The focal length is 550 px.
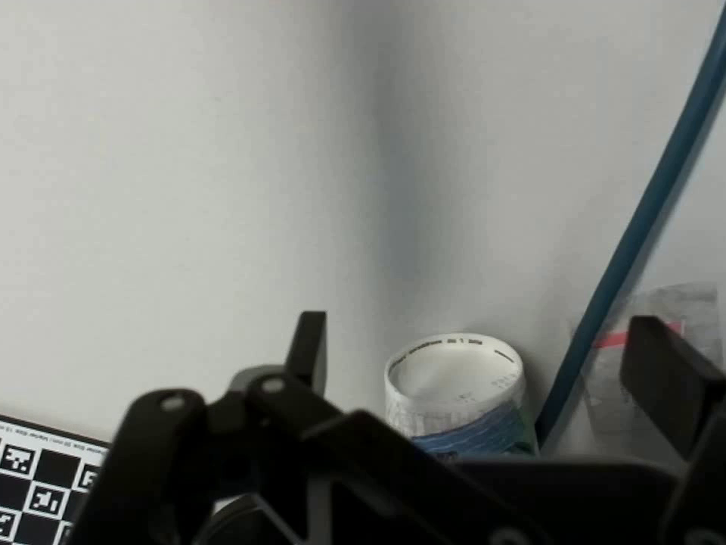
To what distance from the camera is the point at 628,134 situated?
220 mm

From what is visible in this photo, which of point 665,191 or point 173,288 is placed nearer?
point 665,191

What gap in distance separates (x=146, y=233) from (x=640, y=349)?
0.646 feet

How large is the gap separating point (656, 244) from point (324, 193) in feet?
0.48

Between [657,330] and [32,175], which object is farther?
[32,175]

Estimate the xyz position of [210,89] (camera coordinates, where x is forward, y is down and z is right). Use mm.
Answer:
(212, -69, -58)

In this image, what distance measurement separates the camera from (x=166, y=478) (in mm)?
88

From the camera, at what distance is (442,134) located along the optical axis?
221mm

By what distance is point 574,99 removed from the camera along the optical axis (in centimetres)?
21.4

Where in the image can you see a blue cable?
(638, 232)

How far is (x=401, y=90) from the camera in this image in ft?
0.69

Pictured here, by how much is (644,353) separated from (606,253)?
11.1 cm

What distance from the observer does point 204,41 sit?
0.20m

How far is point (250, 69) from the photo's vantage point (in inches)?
8.19

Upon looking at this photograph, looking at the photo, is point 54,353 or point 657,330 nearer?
point 657,330

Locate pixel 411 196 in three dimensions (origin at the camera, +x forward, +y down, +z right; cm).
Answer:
(23.4, -3.2, 2.0)

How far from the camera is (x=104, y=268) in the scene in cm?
25.1

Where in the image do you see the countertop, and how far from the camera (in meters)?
(108, 189), 0.232 meters

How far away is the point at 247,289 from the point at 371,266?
0.192 feet
